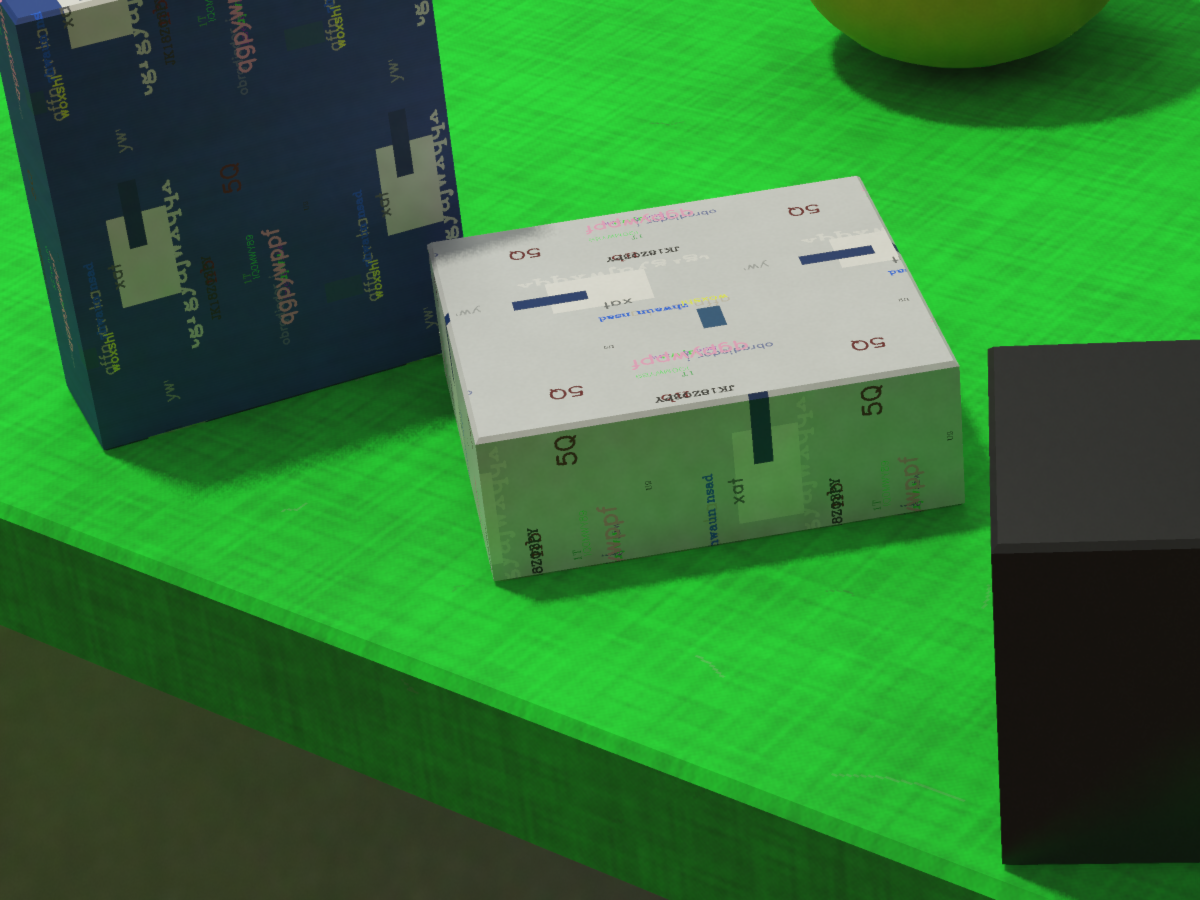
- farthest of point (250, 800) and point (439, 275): Point (250, 800)
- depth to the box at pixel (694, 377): 52.3cm
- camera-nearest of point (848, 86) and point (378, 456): Point (378, 456)
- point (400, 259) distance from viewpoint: 58.3cm
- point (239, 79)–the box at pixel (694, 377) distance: 10.0cm
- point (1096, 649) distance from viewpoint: 43.0cm
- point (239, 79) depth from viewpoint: 55.4cm
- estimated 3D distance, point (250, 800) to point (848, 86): 63.0cm
